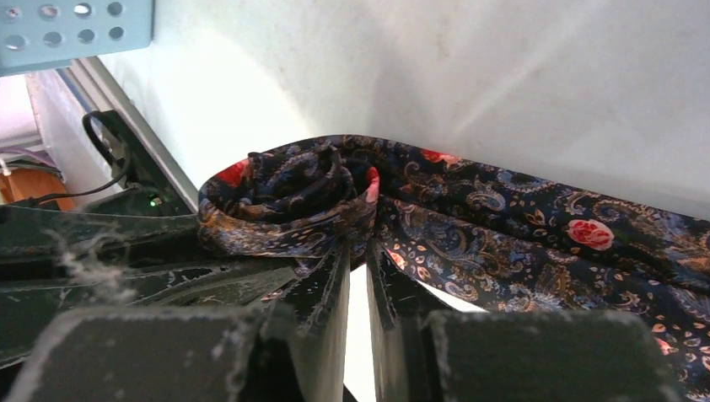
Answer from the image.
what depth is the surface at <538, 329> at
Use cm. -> 3.3
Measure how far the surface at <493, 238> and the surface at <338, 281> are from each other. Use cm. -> 5.5
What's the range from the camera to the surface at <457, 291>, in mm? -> 132
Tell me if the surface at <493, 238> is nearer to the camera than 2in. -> Nope.
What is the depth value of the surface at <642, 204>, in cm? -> 10.1
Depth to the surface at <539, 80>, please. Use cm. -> 10.6
